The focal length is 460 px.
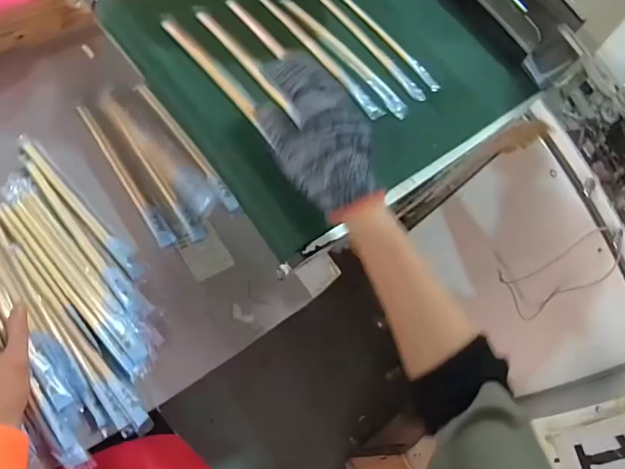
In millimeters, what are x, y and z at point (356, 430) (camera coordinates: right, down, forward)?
(125, 453, 1021)

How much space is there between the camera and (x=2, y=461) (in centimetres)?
25.9

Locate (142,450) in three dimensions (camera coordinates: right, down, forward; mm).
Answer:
(-166, 226, 416)

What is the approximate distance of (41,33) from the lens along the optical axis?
0.51 m

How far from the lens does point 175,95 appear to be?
44.3cm

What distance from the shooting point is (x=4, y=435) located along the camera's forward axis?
26.7 cm

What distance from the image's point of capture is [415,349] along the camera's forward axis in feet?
1.23

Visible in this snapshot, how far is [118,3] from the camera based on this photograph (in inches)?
17.68

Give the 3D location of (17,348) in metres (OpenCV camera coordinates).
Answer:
(-0.239, 0.096, 0.315)

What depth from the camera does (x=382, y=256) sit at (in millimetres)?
375

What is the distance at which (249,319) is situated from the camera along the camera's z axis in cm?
47.5

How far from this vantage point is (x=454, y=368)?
3.563 feet

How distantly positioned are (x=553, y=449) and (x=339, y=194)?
827mm
